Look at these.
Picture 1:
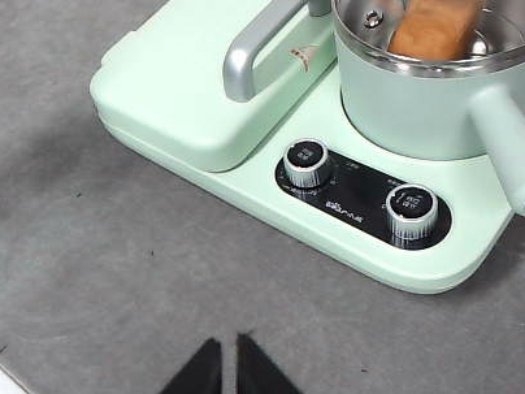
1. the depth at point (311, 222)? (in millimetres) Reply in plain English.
It's 421 mm away.
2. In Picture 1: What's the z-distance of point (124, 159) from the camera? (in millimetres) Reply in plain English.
Point (124, 159) sits about 564 mm away.
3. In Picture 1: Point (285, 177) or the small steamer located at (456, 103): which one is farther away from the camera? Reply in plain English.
Point (285, 177) sits farther back.
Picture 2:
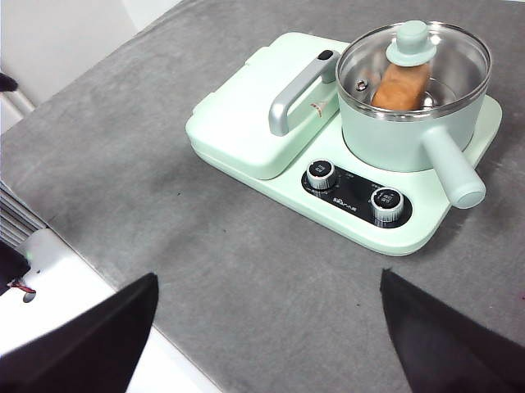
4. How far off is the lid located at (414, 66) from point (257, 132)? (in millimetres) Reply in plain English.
197 mm
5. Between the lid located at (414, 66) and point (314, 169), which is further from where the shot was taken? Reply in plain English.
Probably point (314, 169).
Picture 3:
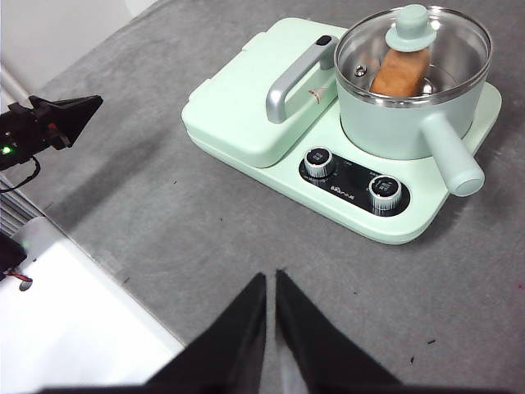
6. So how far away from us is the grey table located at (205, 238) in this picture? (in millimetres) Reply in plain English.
487 mm, roughly.
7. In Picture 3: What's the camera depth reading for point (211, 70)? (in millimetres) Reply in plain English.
Maybe 700 mm.
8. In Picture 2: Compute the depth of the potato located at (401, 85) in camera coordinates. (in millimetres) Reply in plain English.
The depth is 396 mm.
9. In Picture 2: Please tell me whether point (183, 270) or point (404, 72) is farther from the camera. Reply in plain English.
Looks like point (183, 270).
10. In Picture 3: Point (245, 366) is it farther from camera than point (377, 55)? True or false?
False
